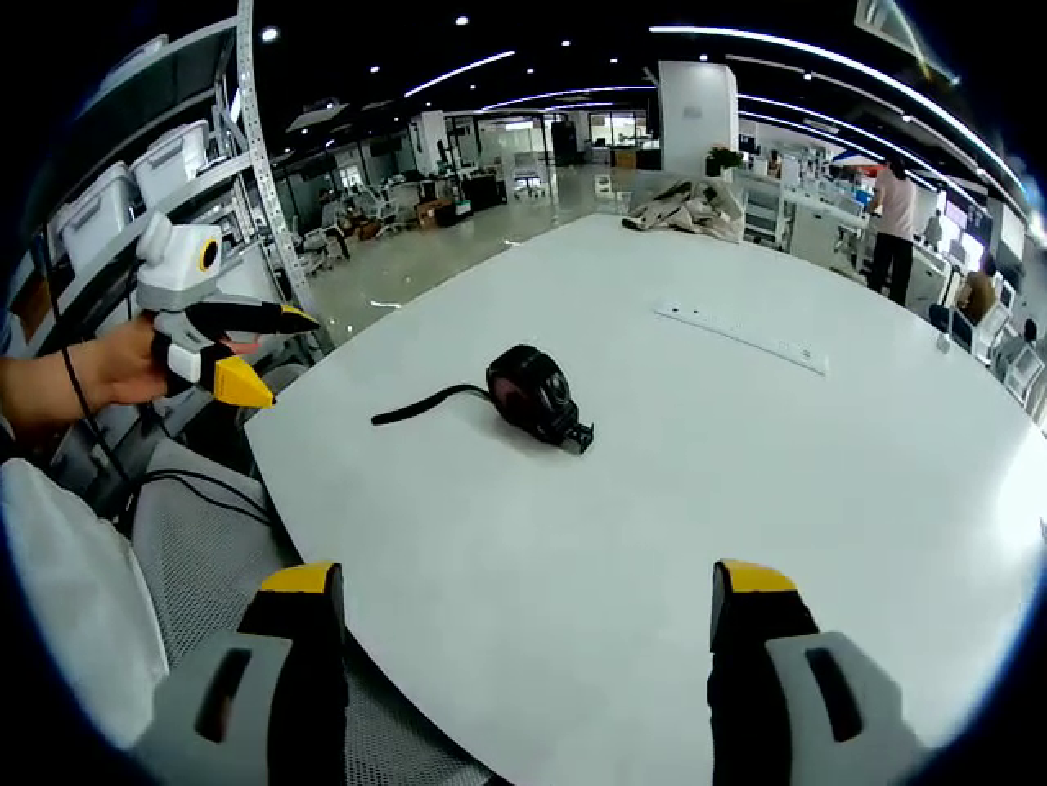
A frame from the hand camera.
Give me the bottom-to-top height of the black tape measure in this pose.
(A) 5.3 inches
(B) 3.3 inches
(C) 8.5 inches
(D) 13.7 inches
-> (B) 3.3 inches
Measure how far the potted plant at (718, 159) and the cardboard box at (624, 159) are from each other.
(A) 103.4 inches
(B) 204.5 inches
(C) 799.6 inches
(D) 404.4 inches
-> (A) 103.4 inches
